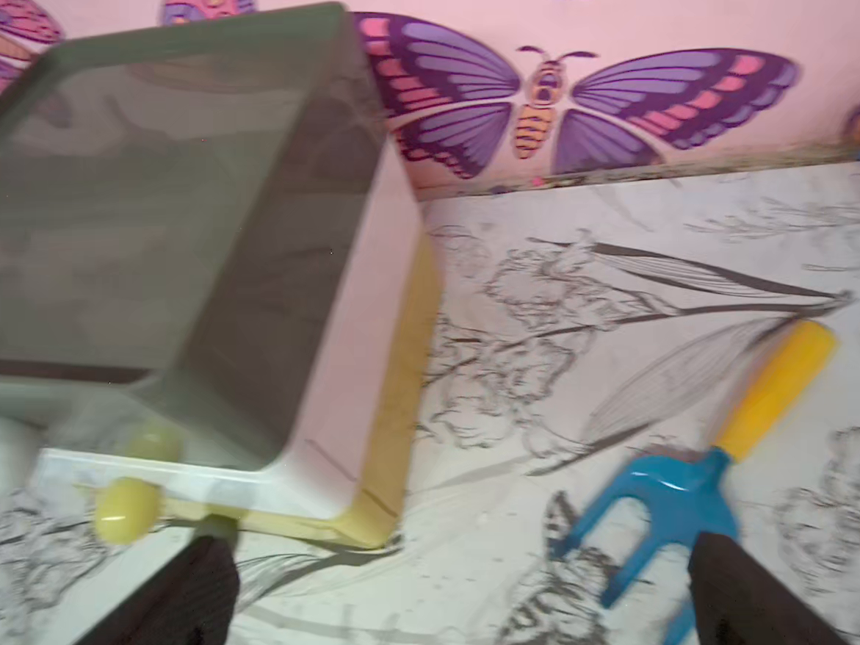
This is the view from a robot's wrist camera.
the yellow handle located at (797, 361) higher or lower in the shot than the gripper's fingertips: higher
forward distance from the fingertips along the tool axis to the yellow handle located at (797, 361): 7.4 in
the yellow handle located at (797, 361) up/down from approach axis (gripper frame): 3.3 in down
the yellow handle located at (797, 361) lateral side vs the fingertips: right
